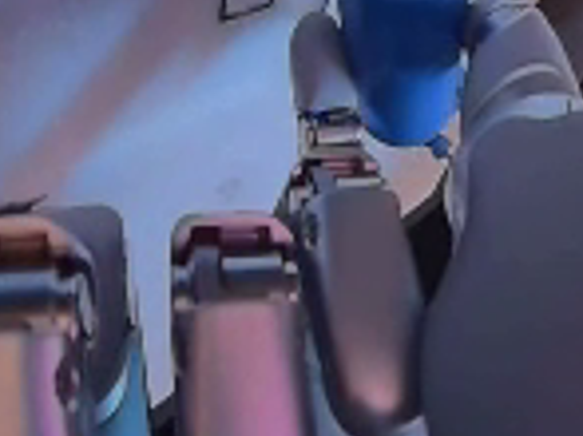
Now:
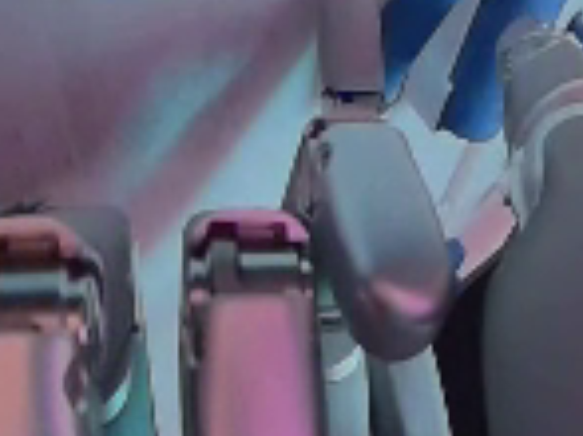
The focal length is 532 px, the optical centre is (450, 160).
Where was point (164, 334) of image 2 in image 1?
hidden
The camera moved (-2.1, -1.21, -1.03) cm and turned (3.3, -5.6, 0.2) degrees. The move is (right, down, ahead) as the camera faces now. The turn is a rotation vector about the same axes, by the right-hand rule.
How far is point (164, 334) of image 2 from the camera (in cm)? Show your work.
Same point in image 1: hidden, so can't triangulate
Estimated depth: about 16.5 cm
